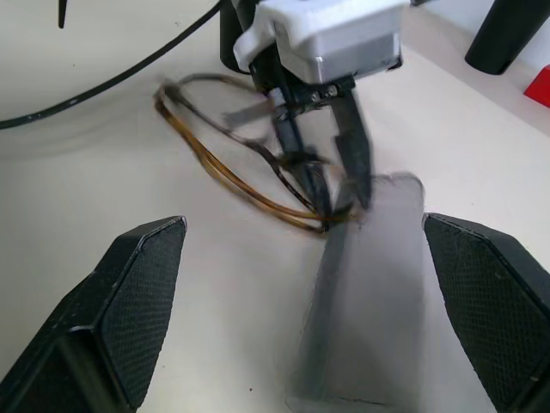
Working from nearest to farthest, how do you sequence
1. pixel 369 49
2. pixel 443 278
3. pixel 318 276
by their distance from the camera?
pixel 443 278 → pixel 369 49 → pixel 318 276

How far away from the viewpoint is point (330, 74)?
5.44 inches

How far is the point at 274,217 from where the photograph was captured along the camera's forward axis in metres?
0.227

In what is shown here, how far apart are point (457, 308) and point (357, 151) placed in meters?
0.130

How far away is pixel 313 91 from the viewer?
7.44 inches

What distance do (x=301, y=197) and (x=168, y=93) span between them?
154 millimetres

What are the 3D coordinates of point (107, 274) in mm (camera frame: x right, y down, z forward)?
(-31, 13, 64)

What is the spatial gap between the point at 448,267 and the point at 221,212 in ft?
0.516

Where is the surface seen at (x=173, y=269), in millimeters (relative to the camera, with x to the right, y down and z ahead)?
(-26, 17, 90)

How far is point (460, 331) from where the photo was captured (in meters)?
0.082

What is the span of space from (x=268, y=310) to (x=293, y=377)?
1.40 inches

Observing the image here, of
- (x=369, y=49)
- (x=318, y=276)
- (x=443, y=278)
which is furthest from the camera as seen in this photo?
(x=318, y=276)

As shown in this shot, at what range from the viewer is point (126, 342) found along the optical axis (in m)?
0.064

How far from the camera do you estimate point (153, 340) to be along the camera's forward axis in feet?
0.249

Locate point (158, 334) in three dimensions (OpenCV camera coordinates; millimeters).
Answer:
(-26, 30, 79)

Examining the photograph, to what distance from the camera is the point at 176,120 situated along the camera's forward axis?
0.275 meters

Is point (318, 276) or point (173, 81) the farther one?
point (173, 81)

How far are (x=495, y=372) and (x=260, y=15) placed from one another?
15.0cm

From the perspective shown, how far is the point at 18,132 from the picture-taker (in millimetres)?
233

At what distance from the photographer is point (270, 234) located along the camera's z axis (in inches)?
8.53

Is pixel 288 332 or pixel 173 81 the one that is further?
pixel 173 81

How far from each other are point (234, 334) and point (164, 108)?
0.640 feet

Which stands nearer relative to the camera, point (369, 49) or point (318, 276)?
point (369, 49)
